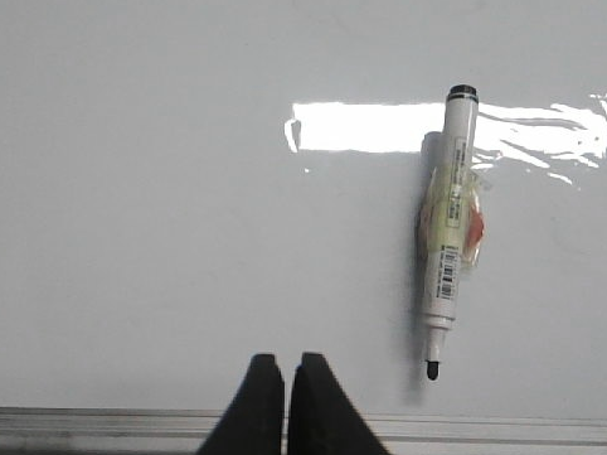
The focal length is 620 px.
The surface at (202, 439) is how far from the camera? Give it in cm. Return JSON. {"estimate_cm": 26.5}
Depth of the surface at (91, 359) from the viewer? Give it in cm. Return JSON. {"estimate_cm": 27.6}
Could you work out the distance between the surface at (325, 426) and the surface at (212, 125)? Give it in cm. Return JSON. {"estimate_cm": 24.8}
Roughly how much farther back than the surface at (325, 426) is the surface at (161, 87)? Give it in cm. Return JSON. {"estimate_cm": 23.3}
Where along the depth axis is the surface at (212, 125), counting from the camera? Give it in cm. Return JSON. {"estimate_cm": 31.6}
